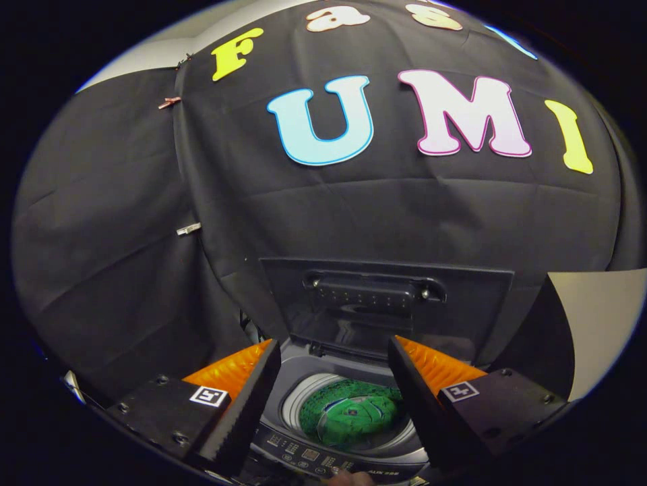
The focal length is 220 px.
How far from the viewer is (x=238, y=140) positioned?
0.637m

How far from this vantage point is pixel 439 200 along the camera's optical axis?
20.53 inches

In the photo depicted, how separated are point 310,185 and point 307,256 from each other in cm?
26.8

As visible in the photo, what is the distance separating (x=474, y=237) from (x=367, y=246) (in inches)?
12.67

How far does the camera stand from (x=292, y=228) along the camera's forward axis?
71.0 centimetres

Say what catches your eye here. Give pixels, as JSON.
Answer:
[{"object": "lid", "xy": [386, 304]}, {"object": "control panel", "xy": [309, 460]}, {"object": "open washing machine", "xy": [343, 459]}]

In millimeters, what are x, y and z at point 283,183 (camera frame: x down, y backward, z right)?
(-209, -653, -125)

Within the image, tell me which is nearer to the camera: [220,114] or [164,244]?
[220,114]

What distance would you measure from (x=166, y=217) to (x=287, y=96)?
66.2cm

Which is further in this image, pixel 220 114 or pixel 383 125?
pixel 220 114

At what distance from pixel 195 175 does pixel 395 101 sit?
76.5 centimetres

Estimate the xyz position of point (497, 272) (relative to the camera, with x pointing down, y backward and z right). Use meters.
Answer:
(0.035, -0.186, 0.191)

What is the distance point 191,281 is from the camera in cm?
81.5

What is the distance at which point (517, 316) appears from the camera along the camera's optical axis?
0.534 metres

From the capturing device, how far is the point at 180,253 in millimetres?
771

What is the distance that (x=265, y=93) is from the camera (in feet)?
1.753

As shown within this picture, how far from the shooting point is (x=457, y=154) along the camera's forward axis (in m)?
0.451

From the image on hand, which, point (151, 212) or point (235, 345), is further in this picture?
point (235, 345)
